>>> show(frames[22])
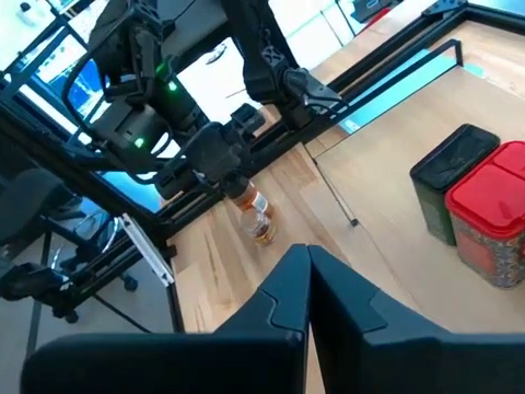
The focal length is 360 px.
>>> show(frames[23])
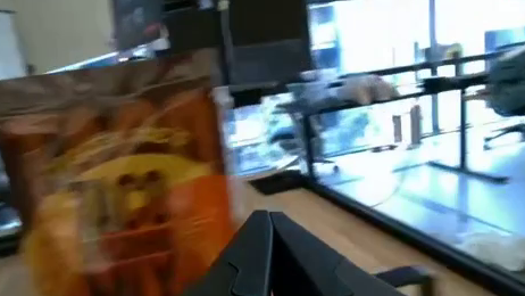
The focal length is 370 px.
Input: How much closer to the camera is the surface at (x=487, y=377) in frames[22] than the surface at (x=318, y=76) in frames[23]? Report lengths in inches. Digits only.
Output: 100.4
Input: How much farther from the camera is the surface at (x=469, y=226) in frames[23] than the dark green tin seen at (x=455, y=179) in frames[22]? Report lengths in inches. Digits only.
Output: 80.0
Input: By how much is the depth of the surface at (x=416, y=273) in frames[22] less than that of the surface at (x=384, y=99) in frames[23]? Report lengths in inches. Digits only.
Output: 84.5
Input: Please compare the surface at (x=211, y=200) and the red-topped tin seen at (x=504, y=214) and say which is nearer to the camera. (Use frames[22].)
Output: red-topped tin seen at (x=504, y=214)
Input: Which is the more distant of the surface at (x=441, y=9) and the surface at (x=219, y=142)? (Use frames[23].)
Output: surface at (x=441, y=9)
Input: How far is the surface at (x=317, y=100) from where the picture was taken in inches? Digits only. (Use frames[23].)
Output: 96.9
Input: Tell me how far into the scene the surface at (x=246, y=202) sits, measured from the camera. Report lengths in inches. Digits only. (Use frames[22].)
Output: 22.4
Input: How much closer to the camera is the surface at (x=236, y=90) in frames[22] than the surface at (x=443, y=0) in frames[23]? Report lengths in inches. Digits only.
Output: 57.3
